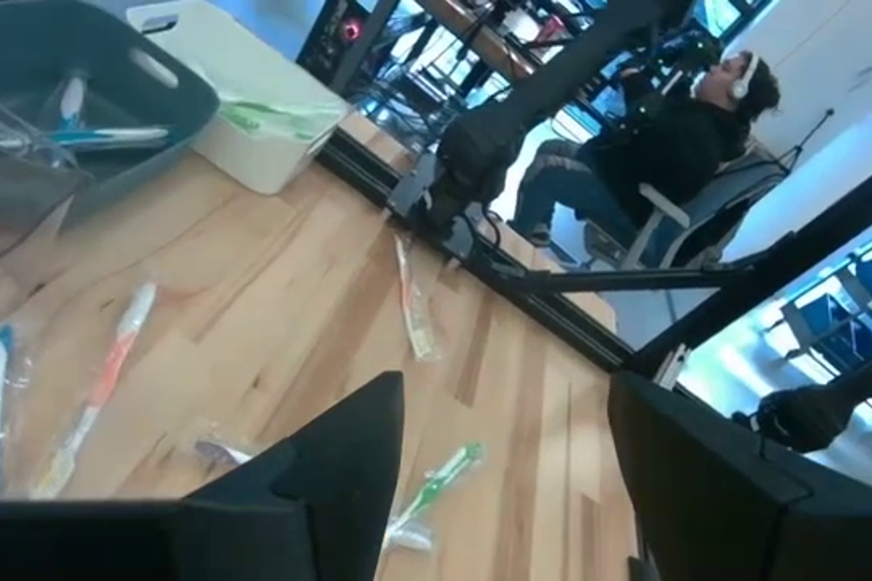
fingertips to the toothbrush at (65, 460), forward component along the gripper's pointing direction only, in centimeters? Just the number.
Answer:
15.0
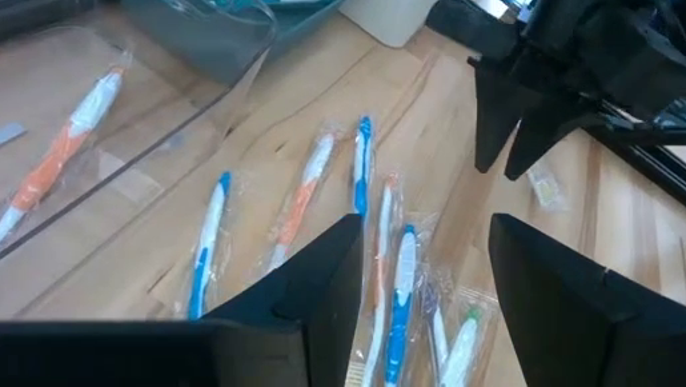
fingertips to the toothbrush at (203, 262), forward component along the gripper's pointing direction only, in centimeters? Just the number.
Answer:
12.0
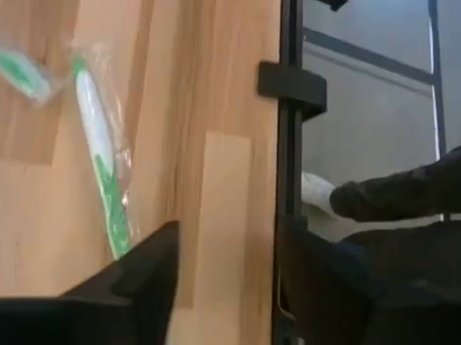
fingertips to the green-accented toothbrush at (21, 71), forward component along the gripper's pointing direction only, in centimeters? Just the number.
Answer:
8.5
